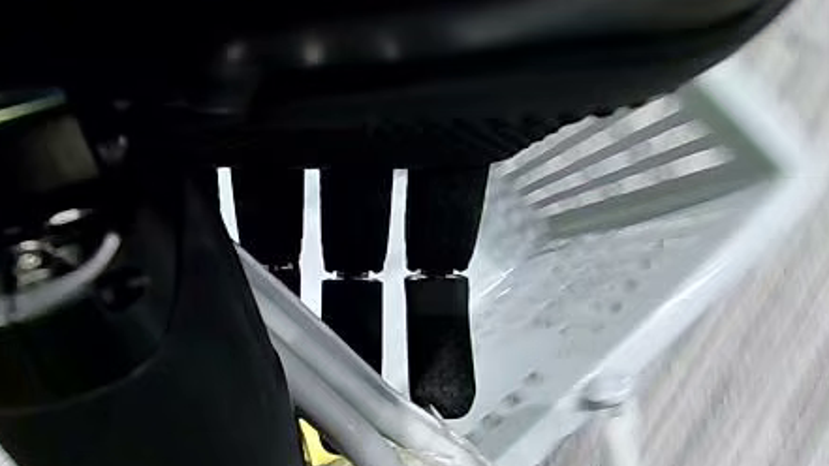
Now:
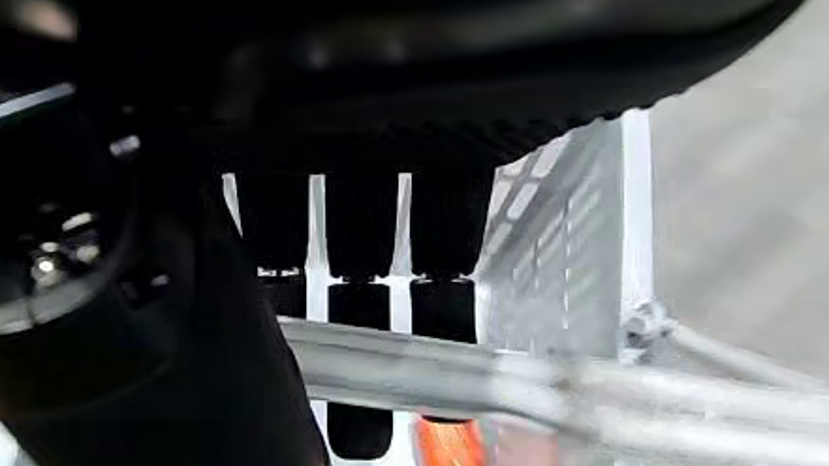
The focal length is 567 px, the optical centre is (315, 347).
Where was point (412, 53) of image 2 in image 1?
on the gripper
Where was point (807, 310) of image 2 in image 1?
hidden
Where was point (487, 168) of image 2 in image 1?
on the gripper
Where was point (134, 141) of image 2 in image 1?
on the gripper
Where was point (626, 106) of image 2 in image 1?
on the gripper
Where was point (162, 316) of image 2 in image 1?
on the gripper
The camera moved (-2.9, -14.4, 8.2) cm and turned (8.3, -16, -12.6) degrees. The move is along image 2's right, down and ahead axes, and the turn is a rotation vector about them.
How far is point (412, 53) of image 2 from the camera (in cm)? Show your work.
Same point in image 1: it moves with the camera, so can't triangulate
Depth by eye ≈ 5.2 cm
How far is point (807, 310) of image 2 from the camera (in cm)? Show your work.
Same point in image 1: hidden, so can't triangulate
Depth by eye ≈ 61.0 cm
